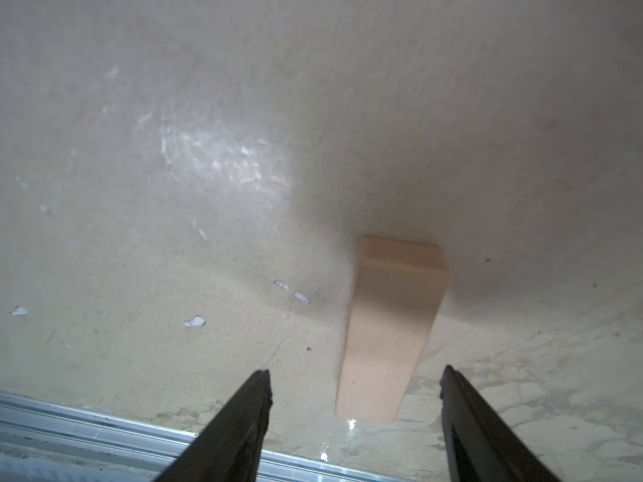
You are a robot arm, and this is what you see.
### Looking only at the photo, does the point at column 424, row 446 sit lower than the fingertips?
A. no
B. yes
B

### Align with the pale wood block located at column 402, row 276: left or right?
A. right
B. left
A

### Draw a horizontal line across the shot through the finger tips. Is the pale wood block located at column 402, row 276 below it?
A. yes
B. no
B

